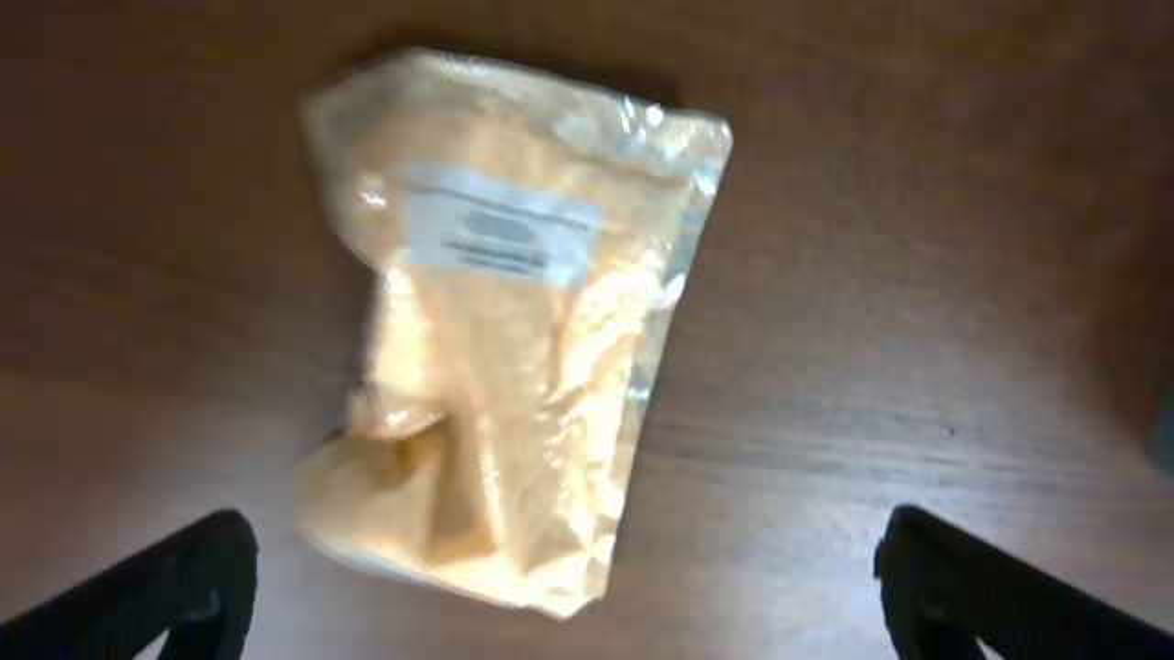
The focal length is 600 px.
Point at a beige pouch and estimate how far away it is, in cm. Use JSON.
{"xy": [520, 184], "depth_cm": 20.3}
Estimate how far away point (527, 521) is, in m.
0.239
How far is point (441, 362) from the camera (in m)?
0.221
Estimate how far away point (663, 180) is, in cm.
21.7
